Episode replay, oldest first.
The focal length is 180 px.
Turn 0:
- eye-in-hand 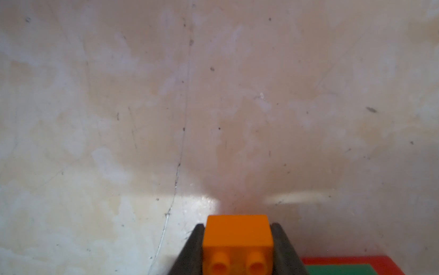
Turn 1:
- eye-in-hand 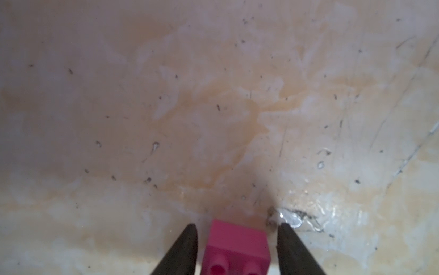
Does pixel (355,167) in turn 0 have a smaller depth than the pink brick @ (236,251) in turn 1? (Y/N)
N

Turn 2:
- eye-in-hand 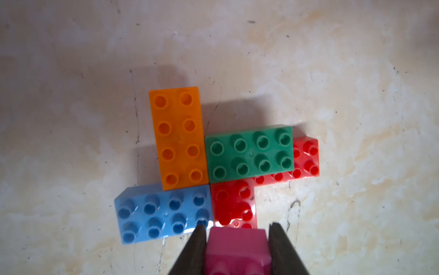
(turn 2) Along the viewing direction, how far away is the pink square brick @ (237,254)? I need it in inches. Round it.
3

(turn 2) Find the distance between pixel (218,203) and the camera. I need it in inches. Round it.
5

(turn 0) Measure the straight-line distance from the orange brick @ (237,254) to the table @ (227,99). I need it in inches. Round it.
3

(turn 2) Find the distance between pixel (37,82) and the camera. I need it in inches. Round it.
6

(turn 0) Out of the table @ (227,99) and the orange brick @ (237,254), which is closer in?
orange brick

